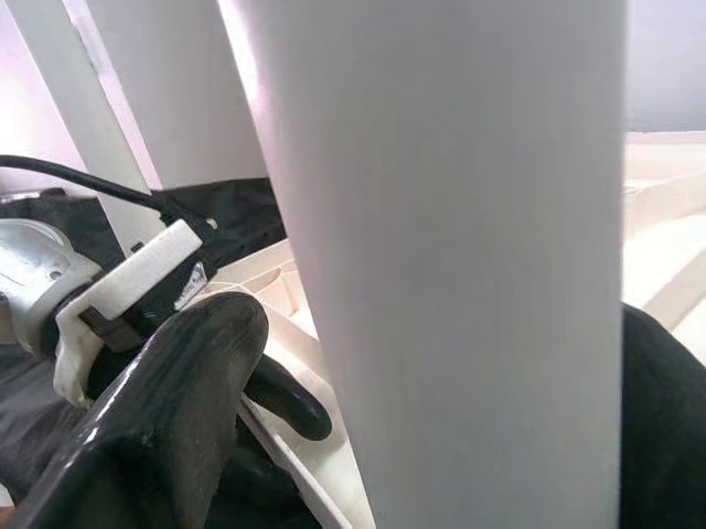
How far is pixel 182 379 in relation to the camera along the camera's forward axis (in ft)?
0.209

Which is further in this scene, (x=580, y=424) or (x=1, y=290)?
(x=1, y=290)

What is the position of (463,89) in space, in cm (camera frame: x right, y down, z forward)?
(1.3, -1.9, 5.1)

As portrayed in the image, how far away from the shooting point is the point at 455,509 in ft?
0.211

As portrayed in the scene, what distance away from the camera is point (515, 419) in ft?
0.192

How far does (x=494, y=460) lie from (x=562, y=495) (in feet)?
0.037

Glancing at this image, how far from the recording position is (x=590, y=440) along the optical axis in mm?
62

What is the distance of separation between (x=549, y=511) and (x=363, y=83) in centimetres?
6.2

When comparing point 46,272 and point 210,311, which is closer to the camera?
point 210,311

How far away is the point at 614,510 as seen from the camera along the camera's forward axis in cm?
6.5

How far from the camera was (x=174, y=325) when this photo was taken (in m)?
0.073

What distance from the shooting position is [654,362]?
6.3cm

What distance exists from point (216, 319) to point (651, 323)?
0.231 feet

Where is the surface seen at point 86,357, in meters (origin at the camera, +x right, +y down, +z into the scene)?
(-0.113, 0.042, 0.189)

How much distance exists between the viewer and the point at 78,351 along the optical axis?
0.610ft

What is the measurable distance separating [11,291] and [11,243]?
26mm

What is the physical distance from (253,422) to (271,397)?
1.5cm

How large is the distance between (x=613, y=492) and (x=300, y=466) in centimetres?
13.5

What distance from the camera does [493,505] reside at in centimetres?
6.2

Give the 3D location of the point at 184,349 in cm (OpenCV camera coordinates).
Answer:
(-2.5, 1.4, 6.7)
